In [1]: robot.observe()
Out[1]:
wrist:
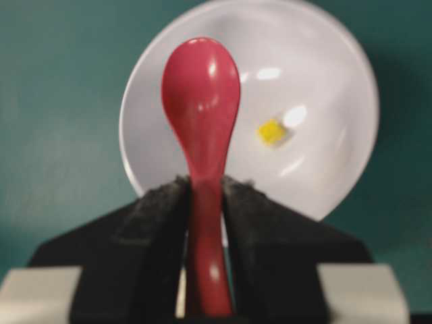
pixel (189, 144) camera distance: 16.7 centimetres.
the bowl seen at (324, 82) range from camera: 27.8 centimetres.
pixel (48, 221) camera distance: 35.5 centimetres.
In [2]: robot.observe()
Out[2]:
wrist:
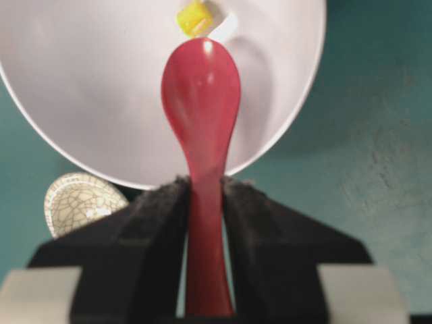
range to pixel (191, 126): 16.9 centimetres.
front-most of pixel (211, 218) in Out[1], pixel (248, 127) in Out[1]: Pixel (211, 218) in Out[1].
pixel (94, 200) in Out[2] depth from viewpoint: 29.6 centimetres.
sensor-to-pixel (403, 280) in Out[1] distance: 27.0 centimetres.
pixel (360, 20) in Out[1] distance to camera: 30.3 centimetres.
